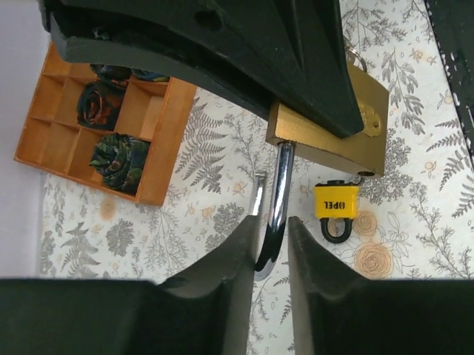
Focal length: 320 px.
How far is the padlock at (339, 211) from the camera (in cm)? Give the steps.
Physical size ≈ 4.4 cm
Opposite edges: (315, 211), (356, 211)
Size in the image = 356 - 315 = 41 px
Depth = focal length · physical size / size in the image = 320 · 4.4 / 41 = 34.3 cm
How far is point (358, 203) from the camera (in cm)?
35.4
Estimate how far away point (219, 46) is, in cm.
11.5
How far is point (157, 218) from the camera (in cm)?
47.5
